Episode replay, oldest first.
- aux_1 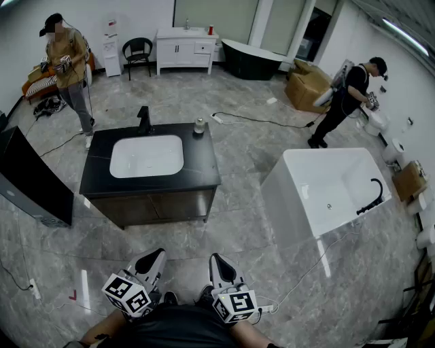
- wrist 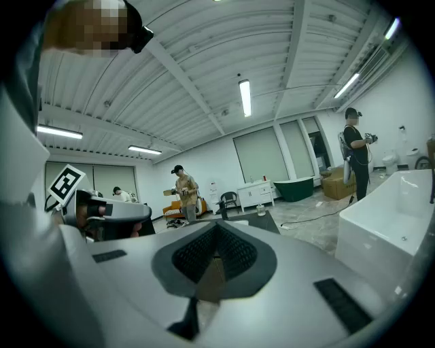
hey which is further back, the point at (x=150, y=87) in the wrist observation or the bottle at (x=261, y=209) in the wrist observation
The point at (x=150, y=87) in the wrist observation, it's more distant.

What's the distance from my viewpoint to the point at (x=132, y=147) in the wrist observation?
Somewhere near 2.36 meters.

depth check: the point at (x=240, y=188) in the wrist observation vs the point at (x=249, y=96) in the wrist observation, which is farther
The point at (x=240, y=188) in the wrist observation, it's more distant.

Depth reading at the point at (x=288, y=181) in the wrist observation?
2.94 meters.

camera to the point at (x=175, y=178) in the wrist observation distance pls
The depth is 4.40 meters.

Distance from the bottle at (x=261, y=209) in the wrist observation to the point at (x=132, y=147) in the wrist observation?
I'd say 3.31 meters.

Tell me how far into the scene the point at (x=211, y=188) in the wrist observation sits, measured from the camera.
It's roughly 3.58 meters from the lens.

